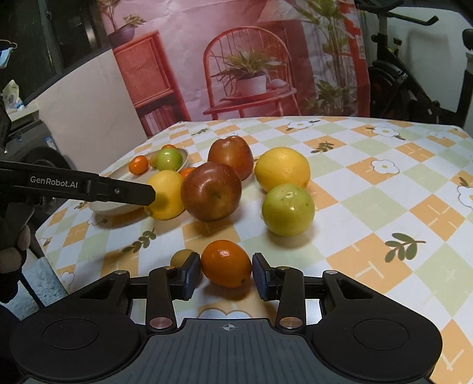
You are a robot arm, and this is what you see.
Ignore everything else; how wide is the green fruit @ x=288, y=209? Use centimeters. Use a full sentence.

Side to side, the width of the green fruit @ x=288, y=209 is about 4.6 centimeters.

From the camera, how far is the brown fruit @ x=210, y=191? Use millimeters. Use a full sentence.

The camera is separated from the brown fruit @ x=210, y=191 by 213 millimeters.

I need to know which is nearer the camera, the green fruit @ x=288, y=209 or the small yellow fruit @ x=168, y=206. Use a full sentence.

Looking at the green fruit @ x=288, y=209 and the small yellow fruit @ x=168, y=206, what sits nearer the lens is the green fruit.

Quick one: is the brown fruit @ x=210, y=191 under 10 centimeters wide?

yes

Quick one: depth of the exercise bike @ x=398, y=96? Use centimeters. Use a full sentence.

The range from the camera to the exercise bike @ x=398, y=96 is 82.4 centimeters.

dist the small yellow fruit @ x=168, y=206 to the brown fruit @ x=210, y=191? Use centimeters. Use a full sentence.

The small yellow fruit @ x=168, y=206 and the brown fruit @ x=210, y=191 sit about 6.2 centimeters from each other.

